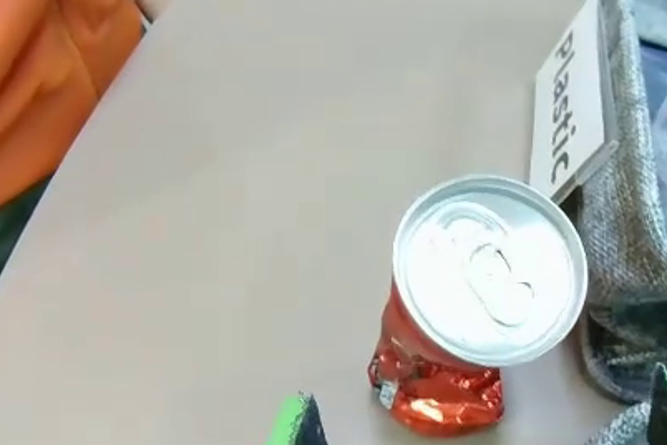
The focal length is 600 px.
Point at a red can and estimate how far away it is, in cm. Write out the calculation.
Location: (490, 274)
Opposite edges: (391, 291), (572, 327)
Size in the image = √((572 - 391)² + (327 - 291)²) = 185 px
Real size ≈ 4.7 cm
Depth = focal length · real size / size in the image = 600 · 4.7 / 185 = 15.2 cm
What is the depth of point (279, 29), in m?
0.413
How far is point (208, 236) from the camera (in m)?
0.312
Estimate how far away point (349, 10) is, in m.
0.418
